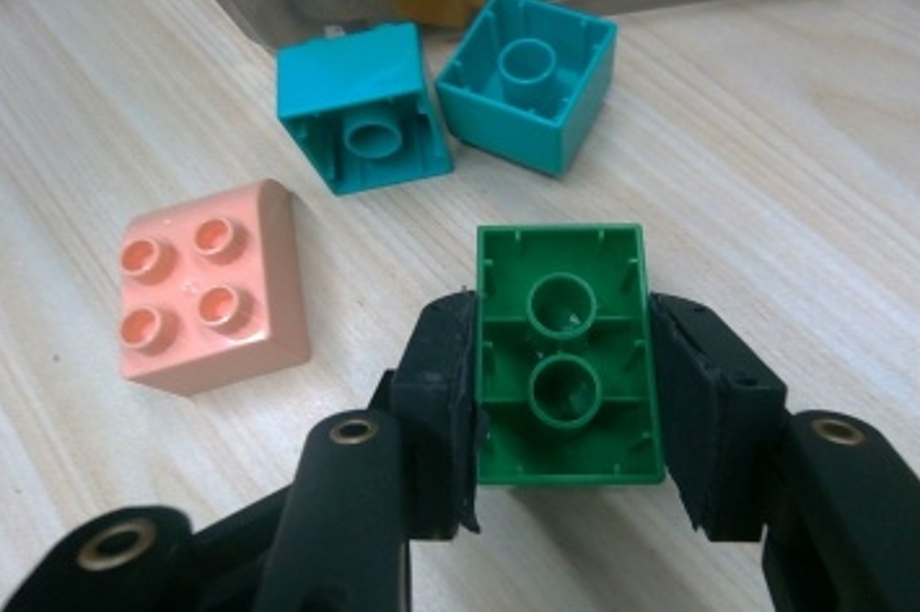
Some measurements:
**Question:** Which is horizontally closer to the right edge of the image, the teal block near (356, 112) or the green brick near (566, 392)?
**Answer:** the green brick

**Question:** Which way should the wrist shift in the image, left or right, to go from hovering above the green brick near (566, 392) to hovering above the teal block near (356, 112)?
**Answer:** left

**Question:** Which of the teal block near (356, 112) or the green brick near (566, 392) sits with a smaller gap to the image's upper border?
**Answer:** the teal block

